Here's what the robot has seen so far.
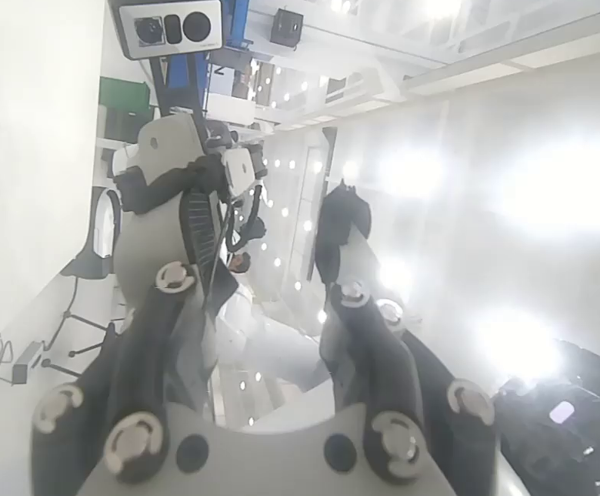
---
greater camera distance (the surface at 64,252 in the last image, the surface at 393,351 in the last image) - the surface at 64,252 in the last image
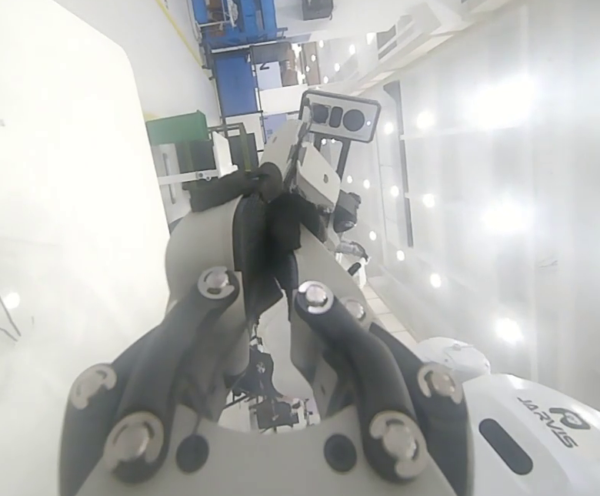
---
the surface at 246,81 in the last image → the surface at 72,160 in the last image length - 570.5 centimetres
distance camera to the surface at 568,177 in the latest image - 370.2 centimetres
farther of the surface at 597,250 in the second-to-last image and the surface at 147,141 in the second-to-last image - the surface at 597,250 in the second-to-last image
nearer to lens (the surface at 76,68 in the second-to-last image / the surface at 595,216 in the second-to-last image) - the surface at 76,68 in the second-to-last image
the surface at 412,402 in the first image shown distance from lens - 7.3 centimetres
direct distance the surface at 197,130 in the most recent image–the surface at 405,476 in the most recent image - 269.6 centimetres
